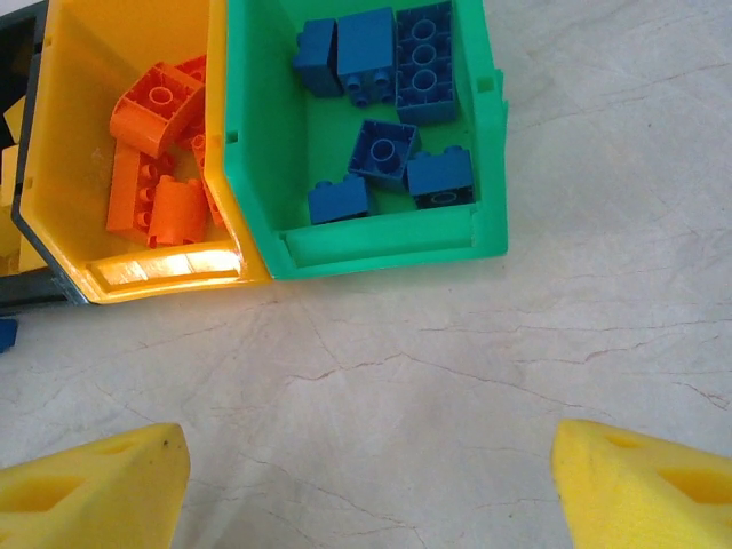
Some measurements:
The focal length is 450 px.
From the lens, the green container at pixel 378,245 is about 22.2cm away.
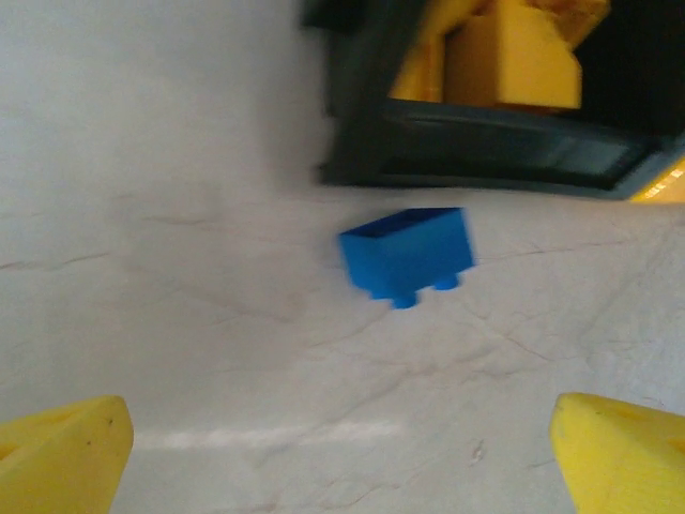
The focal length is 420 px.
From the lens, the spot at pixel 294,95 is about 13.8cm away.
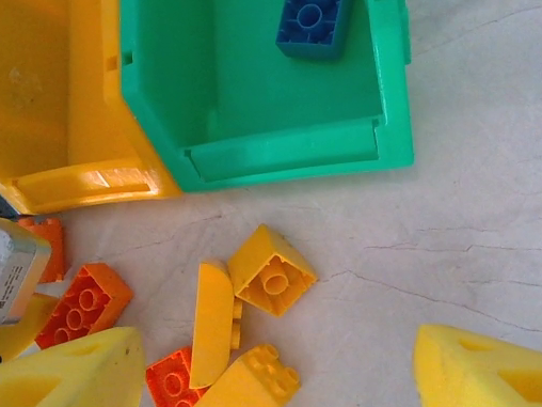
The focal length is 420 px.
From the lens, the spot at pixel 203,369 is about 21.5cm away.
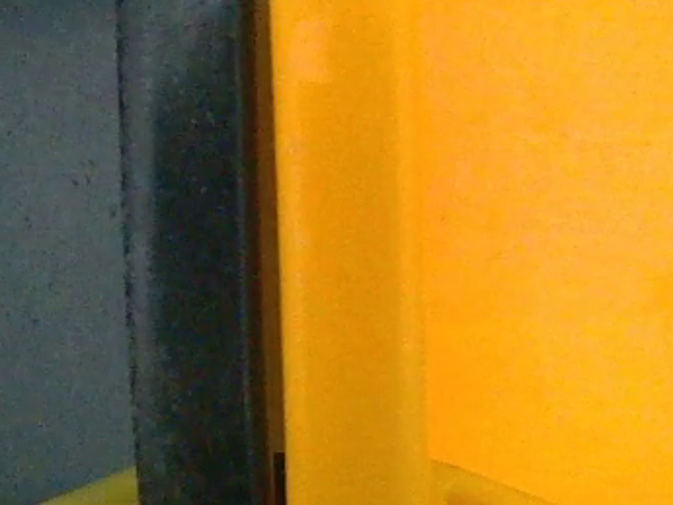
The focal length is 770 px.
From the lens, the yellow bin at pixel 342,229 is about 5.5cm away.
